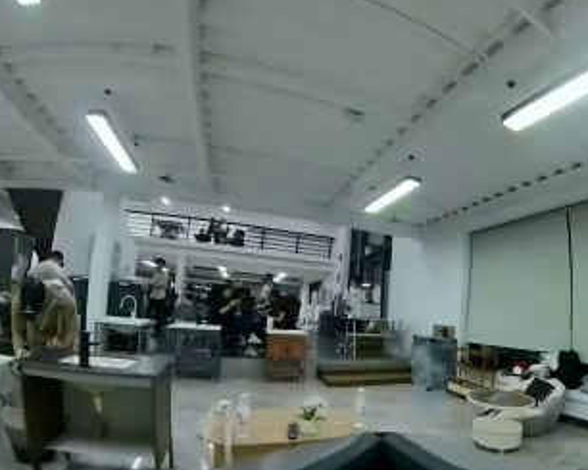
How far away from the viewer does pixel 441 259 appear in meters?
4.600

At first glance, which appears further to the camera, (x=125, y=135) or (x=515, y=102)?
(x=125, y=135)

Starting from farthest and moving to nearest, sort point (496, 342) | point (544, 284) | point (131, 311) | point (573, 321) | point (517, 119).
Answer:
point (131, 311), point (496, 342), point (544, 284), point (573, 321), point (517, 119)

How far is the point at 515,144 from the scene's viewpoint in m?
2.361

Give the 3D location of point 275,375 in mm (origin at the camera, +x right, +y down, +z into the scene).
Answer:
(-360, 2131, 4211)

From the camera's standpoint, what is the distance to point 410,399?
3129 millimetres

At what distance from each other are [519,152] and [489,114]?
2.525ft

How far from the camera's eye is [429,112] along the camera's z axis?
227.0 centimetres

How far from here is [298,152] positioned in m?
3.444

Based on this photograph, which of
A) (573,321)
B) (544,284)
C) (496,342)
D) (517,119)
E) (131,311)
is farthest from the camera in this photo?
(131,311)

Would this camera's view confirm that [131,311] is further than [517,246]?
Yes

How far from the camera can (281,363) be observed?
4.247 m

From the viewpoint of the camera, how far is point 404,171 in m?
3.441

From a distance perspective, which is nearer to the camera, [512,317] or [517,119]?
[517,119]

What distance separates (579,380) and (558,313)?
0.884m

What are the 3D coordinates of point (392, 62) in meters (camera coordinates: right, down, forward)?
(0.632, -1.270, 1.917)

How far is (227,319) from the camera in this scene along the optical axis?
4.753 m

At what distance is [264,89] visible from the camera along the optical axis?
2461 mm

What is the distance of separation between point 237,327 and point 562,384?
4.624m

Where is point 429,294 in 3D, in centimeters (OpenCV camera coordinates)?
(241.5, 103.5, 474.3)

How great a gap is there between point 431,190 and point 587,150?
6.777 ft

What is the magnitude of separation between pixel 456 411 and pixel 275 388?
2.431 metres

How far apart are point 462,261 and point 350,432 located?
145.77 inches
